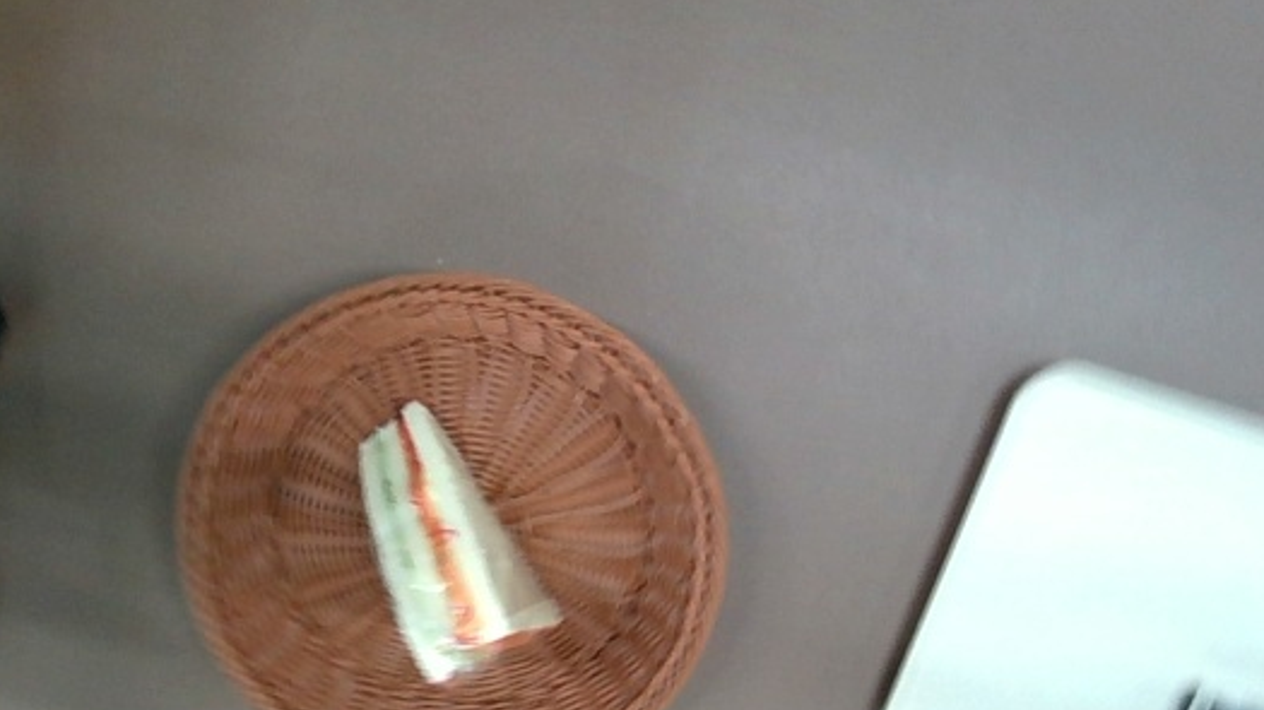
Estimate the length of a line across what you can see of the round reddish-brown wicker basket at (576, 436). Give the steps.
Actual size ≈ 28.9 cm
Opposite edges: (181, 534), (725, 534)
Apparent size = 725 - 181 = 544 px
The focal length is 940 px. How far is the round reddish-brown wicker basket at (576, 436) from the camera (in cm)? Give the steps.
Distance from the camera = focal length × actual size / apparent size = 940 × 28.9 / 544 = 49.9 cm
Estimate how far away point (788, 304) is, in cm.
52.4
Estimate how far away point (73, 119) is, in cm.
50.1
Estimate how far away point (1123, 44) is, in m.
0.493
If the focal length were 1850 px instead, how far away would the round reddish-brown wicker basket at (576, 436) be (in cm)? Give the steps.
Distance from the camera = focal length × actual size / apparent size = 1850 × 28.9 / 544 = 98.3 cm
